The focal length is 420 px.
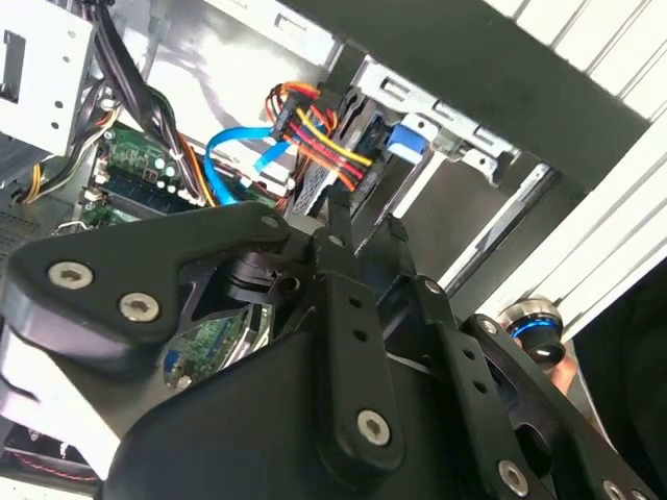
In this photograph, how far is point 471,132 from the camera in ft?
0.578

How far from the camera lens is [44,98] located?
170 mm

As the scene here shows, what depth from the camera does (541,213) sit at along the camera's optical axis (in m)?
0.193

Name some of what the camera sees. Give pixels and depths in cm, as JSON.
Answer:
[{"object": "dark plug", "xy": [287, 118], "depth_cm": 18.9}, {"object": "blue-ringed knob", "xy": [533, 330], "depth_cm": 43.9}]

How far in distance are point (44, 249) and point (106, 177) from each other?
29.3cm

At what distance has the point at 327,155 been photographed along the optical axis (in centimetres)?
19.4

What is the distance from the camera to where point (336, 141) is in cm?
23.6

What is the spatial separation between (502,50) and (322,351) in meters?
0.138

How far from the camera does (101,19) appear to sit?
180 millimetres

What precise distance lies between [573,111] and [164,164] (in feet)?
0.947

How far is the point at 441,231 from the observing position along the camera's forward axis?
0.938ft

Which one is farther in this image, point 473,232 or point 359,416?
point 473,232

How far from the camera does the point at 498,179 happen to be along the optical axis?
19.5cm

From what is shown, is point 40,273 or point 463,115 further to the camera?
point 463,115

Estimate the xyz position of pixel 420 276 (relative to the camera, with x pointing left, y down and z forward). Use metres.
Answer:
(-0.027, 0.009, 0.125)

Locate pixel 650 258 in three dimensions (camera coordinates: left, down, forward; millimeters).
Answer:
(-336, 11, 430)

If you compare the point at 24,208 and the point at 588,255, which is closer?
the point at 24,208
